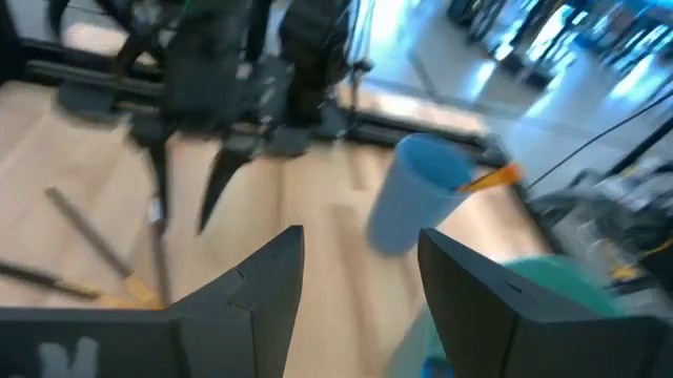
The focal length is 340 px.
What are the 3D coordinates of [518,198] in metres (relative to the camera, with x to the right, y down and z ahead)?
(0.305, 0.013, 0.557)

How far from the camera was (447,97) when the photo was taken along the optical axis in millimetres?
2936

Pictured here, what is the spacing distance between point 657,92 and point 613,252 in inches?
141.93

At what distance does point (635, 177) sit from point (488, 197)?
8.673 ft

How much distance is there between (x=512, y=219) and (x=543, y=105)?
11.719ft

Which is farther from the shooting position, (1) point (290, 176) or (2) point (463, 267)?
(1) point (290, 176)

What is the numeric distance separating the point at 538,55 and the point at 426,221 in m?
4.728

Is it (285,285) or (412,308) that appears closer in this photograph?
(285,285)

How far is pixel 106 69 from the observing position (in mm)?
450

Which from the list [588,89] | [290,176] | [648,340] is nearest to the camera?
[648,340]

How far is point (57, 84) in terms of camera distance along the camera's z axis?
1.381 feet

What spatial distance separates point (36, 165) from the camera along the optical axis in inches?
13.38

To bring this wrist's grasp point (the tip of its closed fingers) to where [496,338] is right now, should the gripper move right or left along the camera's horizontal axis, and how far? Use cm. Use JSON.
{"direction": "right", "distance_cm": 2.1}

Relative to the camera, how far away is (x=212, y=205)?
280 millimetres

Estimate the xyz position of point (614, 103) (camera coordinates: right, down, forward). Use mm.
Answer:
(3423, -1071, 4097)

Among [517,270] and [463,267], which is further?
[517,270]

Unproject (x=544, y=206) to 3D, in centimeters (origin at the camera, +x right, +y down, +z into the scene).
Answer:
(32.7, 2.3, 52.5)

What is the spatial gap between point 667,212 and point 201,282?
295.6 centimetres

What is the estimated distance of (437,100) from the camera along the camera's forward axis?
2.840 meters

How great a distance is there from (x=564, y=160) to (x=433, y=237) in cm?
308.2

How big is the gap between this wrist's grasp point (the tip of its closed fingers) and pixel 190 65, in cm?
21.7

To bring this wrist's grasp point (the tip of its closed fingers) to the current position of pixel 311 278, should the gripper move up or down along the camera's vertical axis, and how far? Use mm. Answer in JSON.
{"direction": "down", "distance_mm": 70}

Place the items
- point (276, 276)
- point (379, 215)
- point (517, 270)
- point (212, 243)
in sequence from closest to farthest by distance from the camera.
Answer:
1. point (276, 276)
2. point (517, 270)
3. point (212, 243)
4. point (379, 215)

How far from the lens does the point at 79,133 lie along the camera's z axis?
38.4 cm

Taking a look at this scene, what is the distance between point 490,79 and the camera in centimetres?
355.4

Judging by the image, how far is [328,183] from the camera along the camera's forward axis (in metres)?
0.449

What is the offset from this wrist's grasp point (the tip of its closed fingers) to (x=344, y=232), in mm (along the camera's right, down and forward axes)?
(2, 30, 289)
